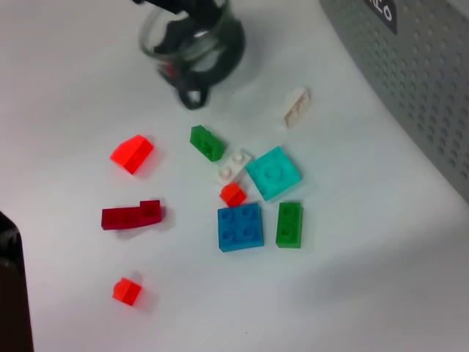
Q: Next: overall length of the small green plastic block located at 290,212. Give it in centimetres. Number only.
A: 3
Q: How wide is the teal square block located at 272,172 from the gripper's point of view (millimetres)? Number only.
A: 31
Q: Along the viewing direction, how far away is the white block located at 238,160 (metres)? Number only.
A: 0.35
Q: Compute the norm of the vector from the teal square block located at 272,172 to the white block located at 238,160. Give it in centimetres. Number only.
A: 3
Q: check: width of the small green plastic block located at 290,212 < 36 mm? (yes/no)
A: yes
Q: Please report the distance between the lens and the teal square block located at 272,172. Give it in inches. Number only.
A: 13
